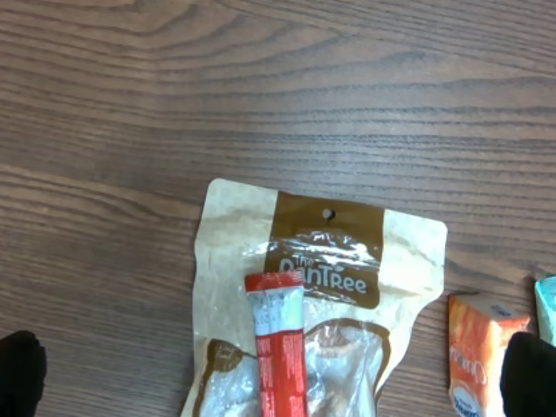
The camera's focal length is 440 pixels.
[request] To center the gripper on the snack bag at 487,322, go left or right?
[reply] right
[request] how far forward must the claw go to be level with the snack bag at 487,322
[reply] 11.4 cm
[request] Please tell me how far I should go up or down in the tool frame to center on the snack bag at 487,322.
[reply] 9.2 cm down
